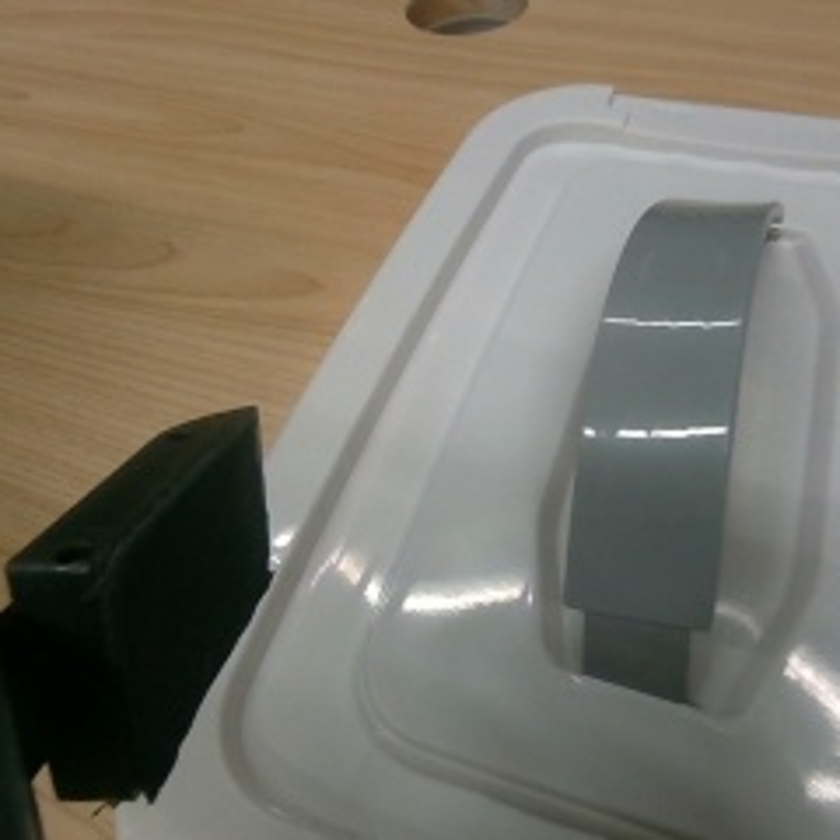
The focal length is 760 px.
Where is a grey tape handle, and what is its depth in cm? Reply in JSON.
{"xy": [649, 498], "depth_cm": 12.2}
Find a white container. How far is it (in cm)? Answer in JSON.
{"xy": [407, 719], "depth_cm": 13.8}
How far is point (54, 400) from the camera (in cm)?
19.3
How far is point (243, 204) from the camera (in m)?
0.24
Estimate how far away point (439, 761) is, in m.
0.13
